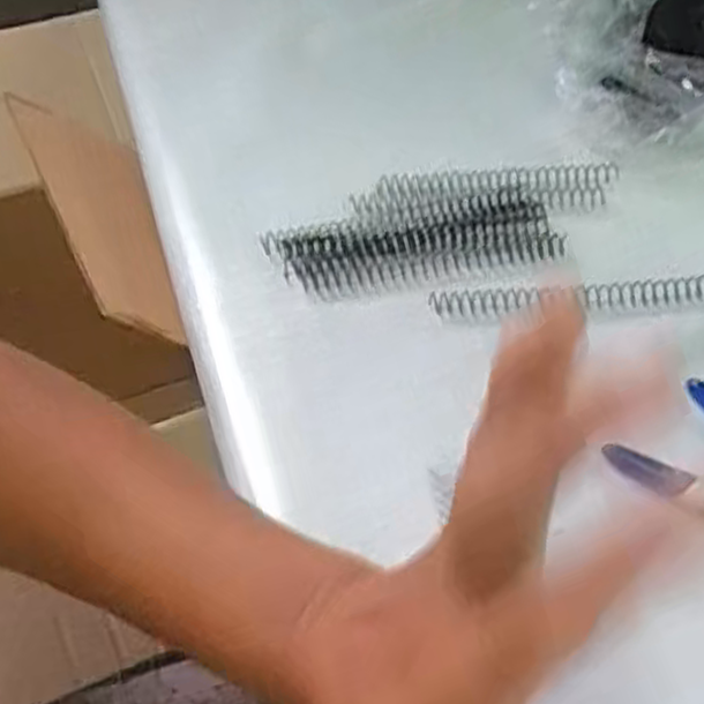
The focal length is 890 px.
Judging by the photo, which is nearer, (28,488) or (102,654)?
(28,488)

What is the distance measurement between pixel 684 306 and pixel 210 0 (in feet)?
1.59

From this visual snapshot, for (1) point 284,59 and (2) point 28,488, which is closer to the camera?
(2) point 28,488

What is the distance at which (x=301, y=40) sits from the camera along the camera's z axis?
0.74 m

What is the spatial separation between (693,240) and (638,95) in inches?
3.84

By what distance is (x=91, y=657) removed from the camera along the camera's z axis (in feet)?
1.83

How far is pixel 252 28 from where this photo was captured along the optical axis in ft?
2.44

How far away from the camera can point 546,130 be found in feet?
2.00

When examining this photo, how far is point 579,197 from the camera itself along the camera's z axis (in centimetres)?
54.7

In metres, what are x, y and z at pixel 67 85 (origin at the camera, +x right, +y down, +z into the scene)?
(-0.240, -0.225, 0.775)

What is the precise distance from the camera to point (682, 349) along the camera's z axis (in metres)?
0.46

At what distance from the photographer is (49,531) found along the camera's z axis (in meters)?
0.31

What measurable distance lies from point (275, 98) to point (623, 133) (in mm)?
303

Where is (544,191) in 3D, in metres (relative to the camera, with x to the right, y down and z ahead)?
(0.118, -0.098, 0.546)

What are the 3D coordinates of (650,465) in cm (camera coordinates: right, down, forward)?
(13.7, 5.2, 40.3)

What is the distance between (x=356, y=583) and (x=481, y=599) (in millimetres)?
78

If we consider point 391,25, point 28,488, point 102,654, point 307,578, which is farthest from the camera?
point 391,25

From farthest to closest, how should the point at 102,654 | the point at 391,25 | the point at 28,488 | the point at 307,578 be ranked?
the point at 391,25 → the point at 102,654 → the point at 28,488 → the point at 307,578

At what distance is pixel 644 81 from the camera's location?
54.8cm

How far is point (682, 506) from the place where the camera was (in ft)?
1.28

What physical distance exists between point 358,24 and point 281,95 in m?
0.08

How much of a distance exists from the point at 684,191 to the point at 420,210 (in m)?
0.17
